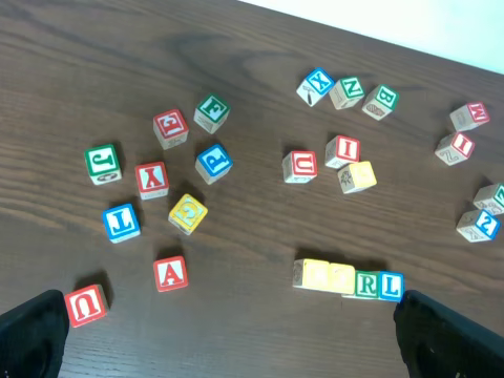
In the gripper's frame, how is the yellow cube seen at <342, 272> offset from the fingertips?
right 0.124 m, down 0.173 m and forward 0.224 m

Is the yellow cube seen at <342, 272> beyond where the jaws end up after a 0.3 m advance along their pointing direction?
no

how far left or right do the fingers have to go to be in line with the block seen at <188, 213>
left 0.042 m

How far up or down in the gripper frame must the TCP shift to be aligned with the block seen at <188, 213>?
down 0.106 m

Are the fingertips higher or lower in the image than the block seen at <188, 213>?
lower

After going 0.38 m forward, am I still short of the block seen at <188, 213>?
no

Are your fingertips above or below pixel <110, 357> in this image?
above

